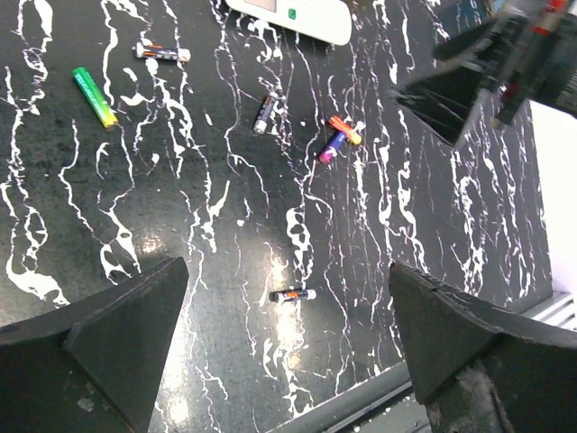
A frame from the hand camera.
(1) Tell me the distance between the camera and the spot at pixel 49,153. I need it in cm.
Solution: 24.3
(2) At what distance from the camera does the spot at pixel 144,172 appear (cm)?
Solution: 27.7
(3) Depth of the spot at pixel 527,116 from the viewer (cm)?
Solution: 65.0
(4) Tell which is farther away: the spot at pixel 55,391 or the spot at pixel 339,301.
Solution: spot at pixel 339,301
